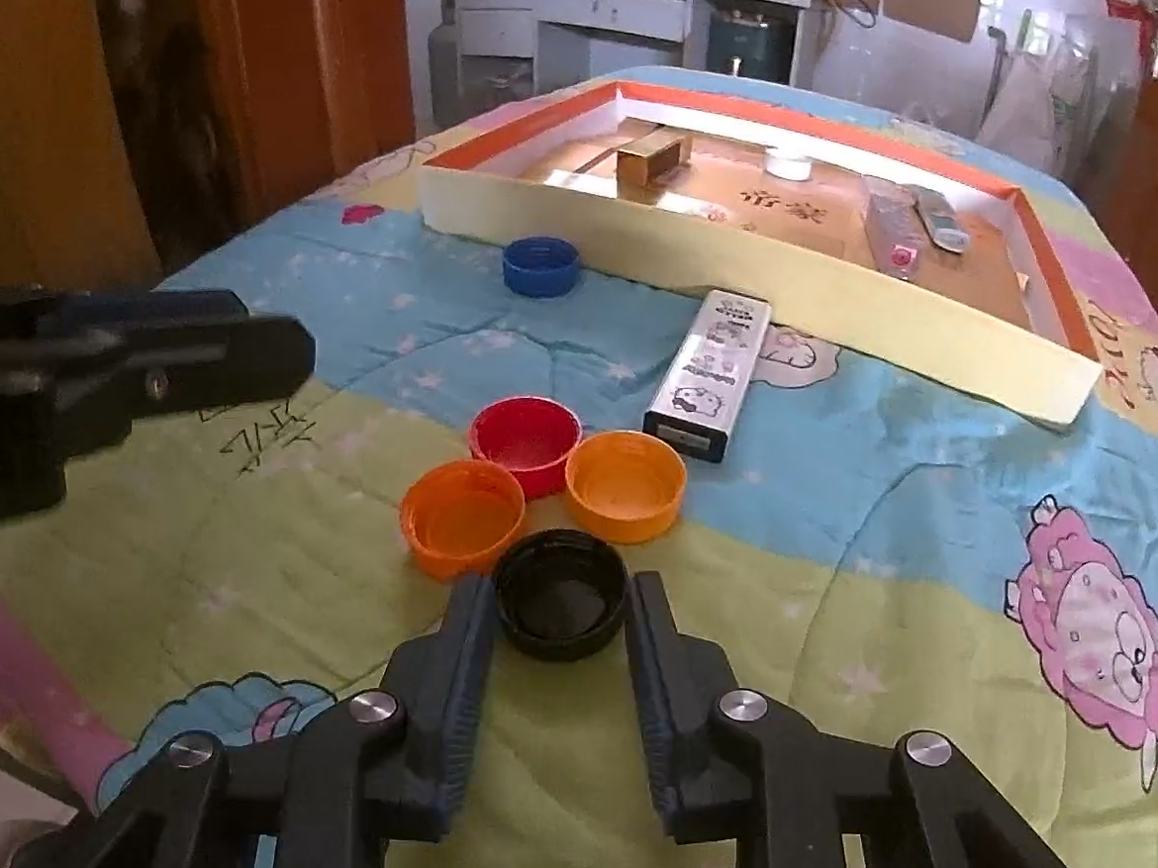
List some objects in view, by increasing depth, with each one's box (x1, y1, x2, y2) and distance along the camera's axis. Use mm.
1. orange bottle cap: [400, 460, 526, 580]; 149 mm
2. orange bottle cap: [566, 431, 687, 543]; 157 mm
3. white rectangular box: [642, 290, 771, 463]; 171 mm
4. blue bottle cap: [503, 237, 580, 298]; 244 mm
5. small brown box: [616, 128, 692, 195]; 299 mm
6. white bottle cap: [764, 147, 813, 181]; 332 mm
7. white plastic bag: [976, 52, 1058, 172]; 991 mm

